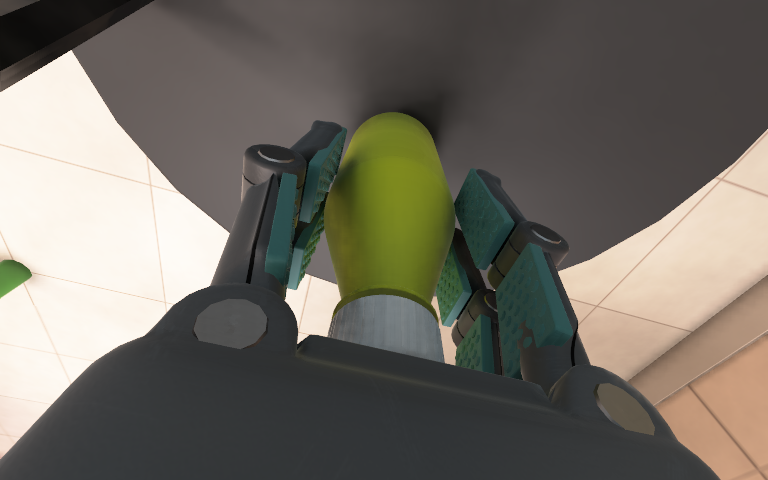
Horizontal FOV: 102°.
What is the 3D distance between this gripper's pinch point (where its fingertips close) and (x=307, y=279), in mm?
596

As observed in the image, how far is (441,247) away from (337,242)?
0.114 feet

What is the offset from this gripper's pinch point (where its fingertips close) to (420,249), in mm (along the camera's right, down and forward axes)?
(8, 12, -35)

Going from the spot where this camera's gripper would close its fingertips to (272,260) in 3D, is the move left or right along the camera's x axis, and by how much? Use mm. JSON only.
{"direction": "left", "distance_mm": 22}

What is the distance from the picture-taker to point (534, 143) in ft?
0.641

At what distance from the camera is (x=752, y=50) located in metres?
0.165

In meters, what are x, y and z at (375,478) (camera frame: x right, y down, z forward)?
(-0.001, 0.021, 0.028)

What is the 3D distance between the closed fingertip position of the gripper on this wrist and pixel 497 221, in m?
0.044

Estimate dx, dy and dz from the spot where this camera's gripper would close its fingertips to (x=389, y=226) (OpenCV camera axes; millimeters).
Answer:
(-2, 5, -34)

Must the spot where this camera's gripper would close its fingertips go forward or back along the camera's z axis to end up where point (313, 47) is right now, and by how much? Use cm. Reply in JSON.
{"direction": "forward", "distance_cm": 4.2}

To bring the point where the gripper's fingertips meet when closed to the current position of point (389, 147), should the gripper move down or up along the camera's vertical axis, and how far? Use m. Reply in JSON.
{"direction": "up", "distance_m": 0.029}

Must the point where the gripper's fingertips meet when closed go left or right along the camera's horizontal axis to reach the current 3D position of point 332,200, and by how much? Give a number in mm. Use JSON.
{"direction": "left", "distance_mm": 23}

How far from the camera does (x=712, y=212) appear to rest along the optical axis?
22.32 inches

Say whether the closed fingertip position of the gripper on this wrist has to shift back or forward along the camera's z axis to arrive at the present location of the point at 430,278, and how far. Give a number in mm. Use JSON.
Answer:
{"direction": "back", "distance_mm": 36}

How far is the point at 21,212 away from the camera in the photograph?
61.7cm

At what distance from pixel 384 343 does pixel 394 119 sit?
0.448ft

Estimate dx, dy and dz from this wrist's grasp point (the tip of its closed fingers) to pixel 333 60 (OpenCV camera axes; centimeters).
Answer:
(-3.2, -9.1, 4.5)

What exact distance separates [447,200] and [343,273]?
0.166 ft

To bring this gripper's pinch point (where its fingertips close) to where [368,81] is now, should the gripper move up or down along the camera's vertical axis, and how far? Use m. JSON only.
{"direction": "up", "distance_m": 0.082}

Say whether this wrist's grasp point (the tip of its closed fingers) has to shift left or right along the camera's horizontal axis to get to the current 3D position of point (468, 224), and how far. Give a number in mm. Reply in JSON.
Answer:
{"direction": "right", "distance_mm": 30}
